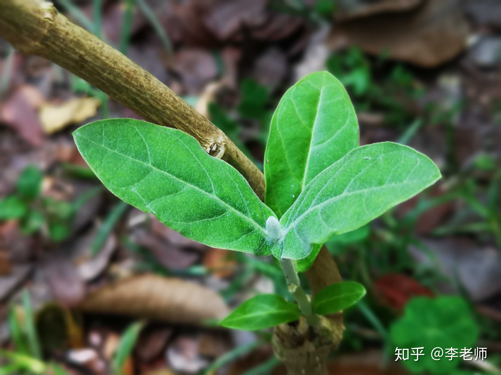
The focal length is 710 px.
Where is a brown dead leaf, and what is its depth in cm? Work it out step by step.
Pixel: (157, 299)
Opposite edges: (87, 296), (226, 305)
Size in the image = sqrt((226 - 87)^2 + (305 - 296)^2) = 139 px
Actual size ≈ 9.0 cm
Depth = focal length * actual size / size in the image = 710 * 9.0 / 139 = 46.0 cm
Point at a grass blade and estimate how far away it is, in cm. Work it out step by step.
Pixel: (30, 326)
Opposite edges: (24, 290), (37, 358)
Size in the image = sqrt((37 - 24)^2 + (358 - 290)^2) = 69 px
Actual size ≈ 4.5 cm
Depth = focal length * actual size / size in the image = 710 * 4.5 / 69 = 46.3 cm
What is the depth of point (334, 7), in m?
0.61
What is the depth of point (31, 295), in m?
0.49
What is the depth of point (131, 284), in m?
0.47
